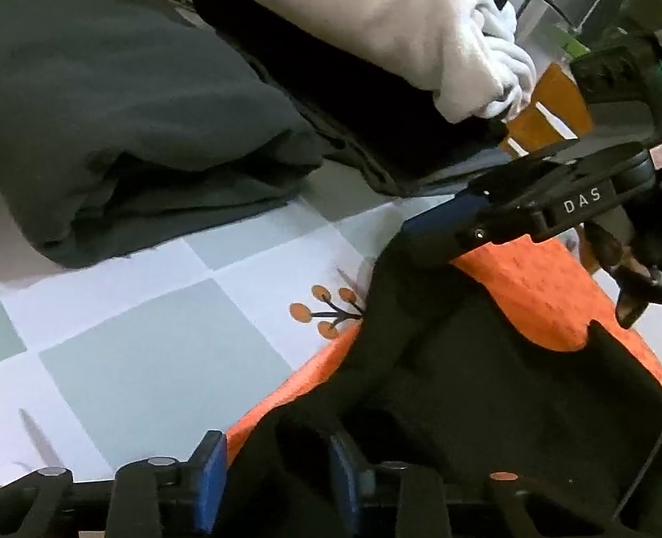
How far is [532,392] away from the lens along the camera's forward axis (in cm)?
29.5

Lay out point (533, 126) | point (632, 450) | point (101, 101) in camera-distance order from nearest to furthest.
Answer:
point (101, 101) < point (632, 450) < point (533, 126)

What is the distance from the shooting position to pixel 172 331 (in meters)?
0.209

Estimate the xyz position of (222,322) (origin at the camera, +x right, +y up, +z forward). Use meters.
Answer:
(-0.050, -0.024, 0.225)

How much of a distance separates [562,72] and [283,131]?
1.018 m

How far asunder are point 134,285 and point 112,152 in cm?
6.8

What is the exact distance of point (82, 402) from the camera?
6.53 inches

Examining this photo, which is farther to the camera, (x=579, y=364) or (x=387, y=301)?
(x=579, y=364)

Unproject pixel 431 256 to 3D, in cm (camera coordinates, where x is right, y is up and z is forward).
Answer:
(5.7, 0.8, 27.9)

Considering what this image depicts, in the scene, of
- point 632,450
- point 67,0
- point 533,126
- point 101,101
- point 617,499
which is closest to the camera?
point 101,101

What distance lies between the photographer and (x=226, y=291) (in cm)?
23.9

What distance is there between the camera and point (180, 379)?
0.638ft

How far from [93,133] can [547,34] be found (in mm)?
1363

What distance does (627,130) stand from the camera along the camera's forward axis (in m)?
0.250

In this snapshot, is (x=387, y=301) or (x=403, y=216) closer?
(x=387, y=301)

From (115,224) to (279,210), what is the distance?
11.7 centimetres

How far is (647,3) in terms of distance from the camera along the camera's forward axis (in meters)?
1.451

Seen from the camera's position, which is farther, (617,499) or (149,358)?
(617,499)

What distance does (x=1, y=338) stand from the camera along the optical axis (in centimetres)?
16.5

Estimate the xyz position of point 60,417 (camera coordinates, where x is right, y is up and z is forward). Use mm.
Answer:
(-99, -53, 157)

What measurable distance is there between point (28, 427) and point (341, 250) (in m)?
0.206

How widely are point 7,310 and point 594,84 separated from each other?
343 millimetres

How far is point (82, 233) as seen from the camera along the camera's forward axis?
193mm
